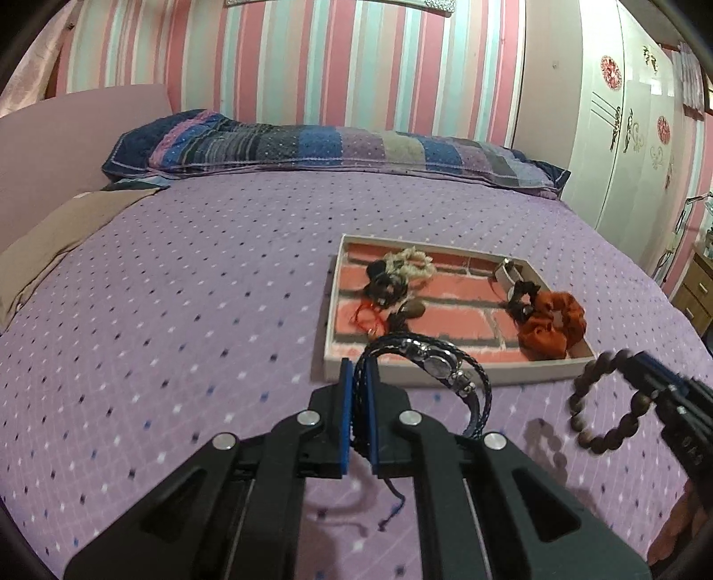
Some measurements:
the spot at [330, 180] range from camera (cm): 81.2
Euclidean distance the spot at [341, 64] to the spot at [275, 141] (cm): 79.3
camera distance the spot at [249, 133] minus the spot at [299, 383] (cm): 73.0
